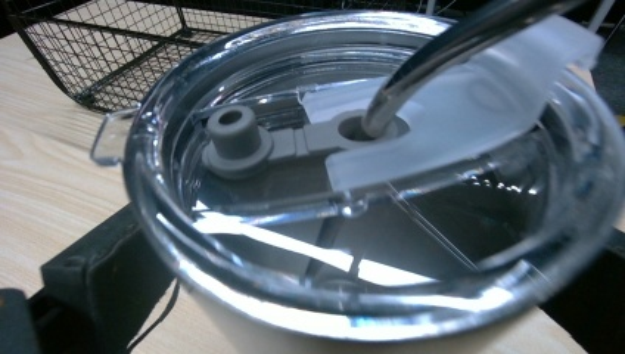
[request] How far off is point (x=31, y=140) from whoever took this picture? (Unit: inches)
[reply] 12.8
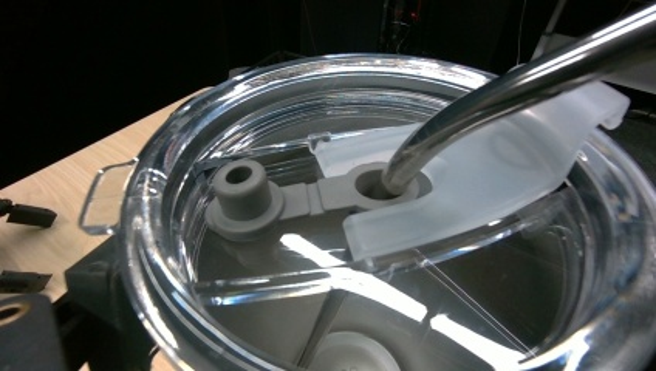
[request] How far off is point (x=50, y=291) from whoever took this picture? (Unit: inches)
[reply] 13.9
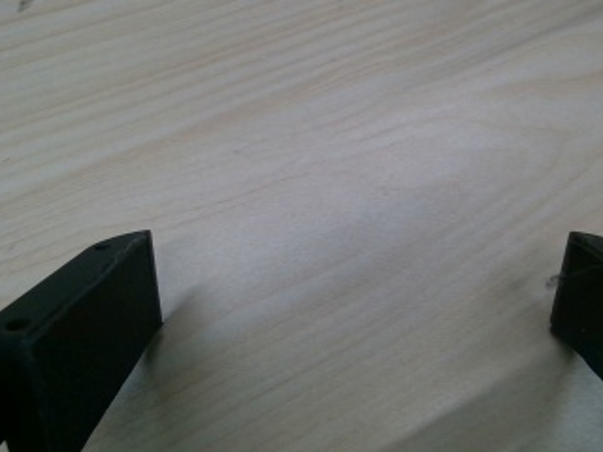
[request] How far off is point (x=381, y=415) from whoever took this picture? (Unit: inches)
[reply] 3.6
